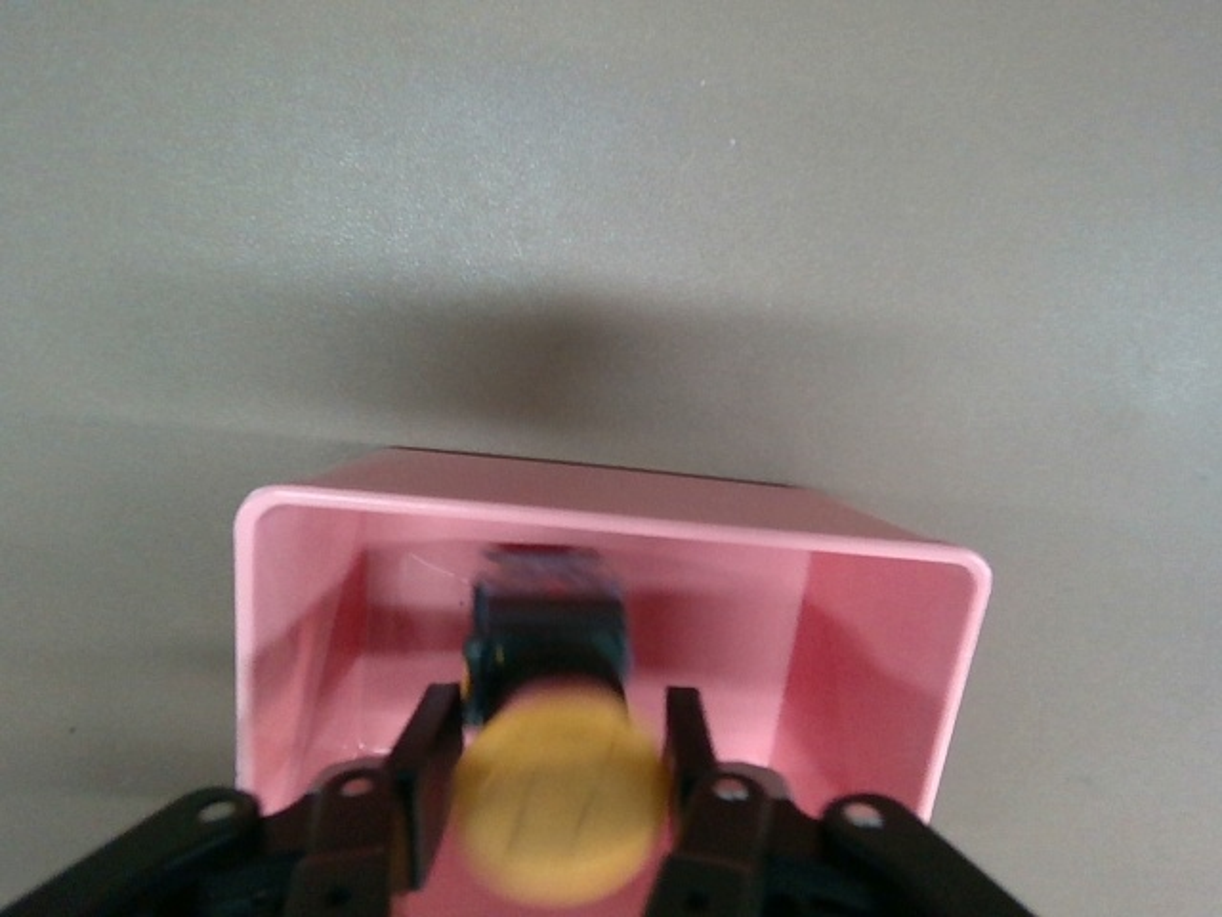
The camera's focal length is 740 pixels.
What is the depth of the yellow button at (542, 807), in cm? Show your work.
True size ~ 3.8 cm
Edges: (462, 848), (655, 751)
Size in pixels = sqrt((655 - 462)**2 + (848 - 751)**2) = 216 px
Depth = focal length * true size / size in pixels = 740 * 3.8 / 216 = 13.0 cm
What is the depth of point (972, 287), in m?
0.212
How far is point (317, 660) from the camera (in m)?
0.172
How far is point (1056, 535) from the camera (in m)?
0.233
